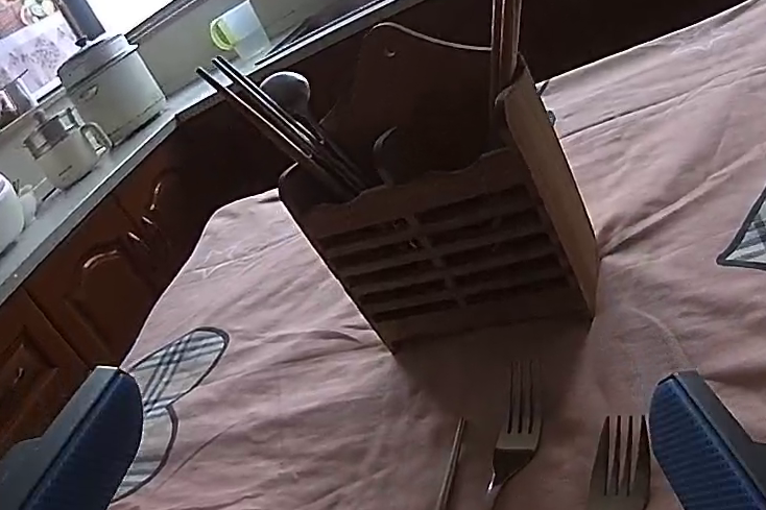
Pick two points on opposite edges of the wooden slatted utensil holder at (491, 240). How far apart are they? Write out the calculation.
Real size ≈ 15.5 cm
Edge pixels: (309, 240), (558, 142)
Size in pixels = √((558 - 309)² + (240 - 142)²) = 268 px
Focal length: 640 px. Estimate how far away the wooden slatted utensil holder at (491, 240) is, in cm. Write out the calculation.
Distance = focal length × real size / size in pixels = 640 × 15.5 / 268 = 37.0 cm
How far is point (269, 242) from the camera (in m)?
0.68
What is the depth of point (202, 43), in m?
2.19
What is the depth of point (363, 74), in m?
0.38
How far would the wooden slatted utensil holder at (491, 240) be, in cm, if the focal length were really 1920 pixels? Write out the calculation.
Distance = focal length × real size / size in pixels = 1920 × 15.5 / 268 = 111.0 cm
